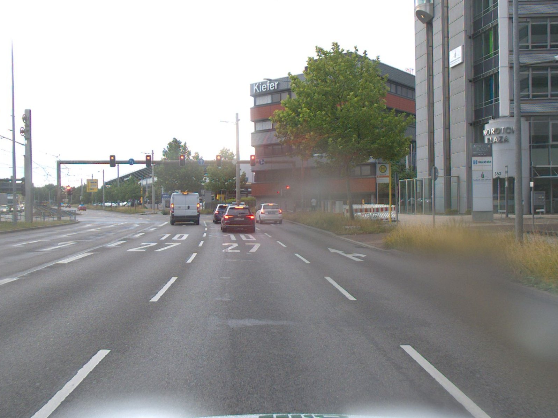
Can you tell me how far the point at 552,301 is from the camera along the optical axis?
369 inches

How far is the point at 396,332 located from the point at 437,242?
10913mm

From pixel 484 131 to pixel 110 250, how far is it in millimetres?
36425

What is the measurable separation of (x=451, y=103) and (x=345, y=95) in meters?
17.7

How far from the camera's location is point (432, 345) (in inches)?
250

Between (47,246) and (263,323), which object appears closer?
(263,323)

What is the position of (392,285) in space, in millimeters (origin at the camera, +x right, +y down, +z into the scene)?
(2206, 1418, 10977)

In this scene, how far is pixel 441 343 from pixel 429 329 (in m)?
0.75

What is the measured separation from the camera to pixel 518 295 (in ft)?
32.4

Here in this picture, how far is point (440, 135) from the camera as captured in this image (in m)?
49.5

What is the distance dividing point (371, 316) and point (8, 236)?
75.1 ft

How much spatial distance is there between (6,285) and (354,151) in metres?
21.8

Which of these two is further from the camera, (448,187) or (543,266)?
(448,187)

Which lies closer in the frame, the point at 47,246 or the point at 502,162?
the point at 47,246

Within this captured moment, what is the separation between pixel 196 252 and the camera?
18075mm

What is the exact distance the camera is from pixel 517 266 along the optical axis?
11577 millimetres

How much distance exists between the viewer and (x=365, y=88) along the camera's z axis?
29.4 meters

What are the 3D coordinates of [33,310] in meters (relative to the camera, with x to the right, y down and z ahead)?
(-3.49, 1.38, 7.99)

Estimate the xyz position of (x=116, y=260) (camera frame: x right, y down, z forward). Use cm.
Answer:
(-443, 133, 1534)

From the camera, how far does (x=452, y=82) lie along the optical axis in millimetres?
47152

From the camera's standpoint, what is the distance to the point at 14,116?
32.0 meters

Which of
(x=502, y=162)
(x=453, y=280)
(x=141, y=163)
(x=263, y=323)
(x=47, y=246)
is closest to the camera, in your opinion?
(x=263, y=323)

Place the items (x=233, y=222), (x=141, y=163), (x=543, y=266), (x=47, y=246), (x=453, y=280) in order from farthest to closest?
1. (x=141, y=163)
2. (x=233, y=222)
3. (x=47, y=246)
4. (x=453, y=280)
5. (x=543, y=266)
